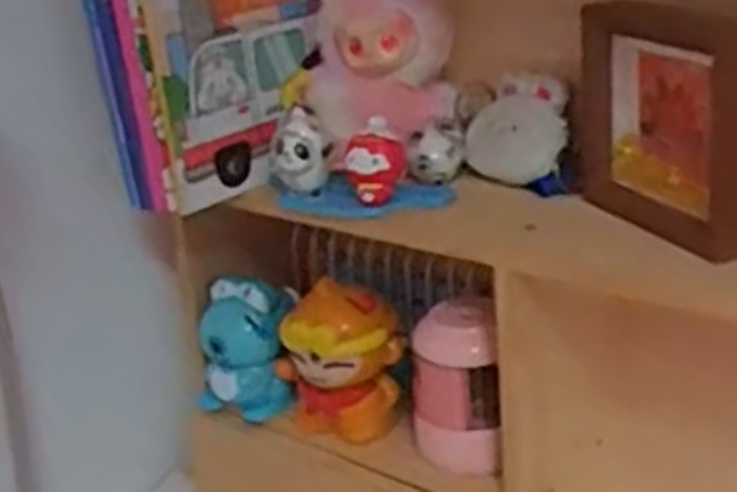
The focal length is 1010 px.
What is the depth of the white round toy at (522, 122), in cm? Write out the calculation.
Edge pixels: (521, 73), (520, 186)
Real span ≈ 7.2 cm
Apparent span = √((521 − 520)² + (186 − 73)²) = 113 px
Depth = focal length × real span / apparent span = 1010 × 7.2 / 113 = 64.4 cm
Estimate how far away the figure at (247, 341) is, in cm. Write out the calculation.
Edge pixels: (247, 277), (247, 422)
Real span ≈ 10.4 cm
Apparent span = 422 − 277 = 145 px
Depth = focal length × real span / apparent span = 1010 × 10.4 / 145 = 72.4 cm
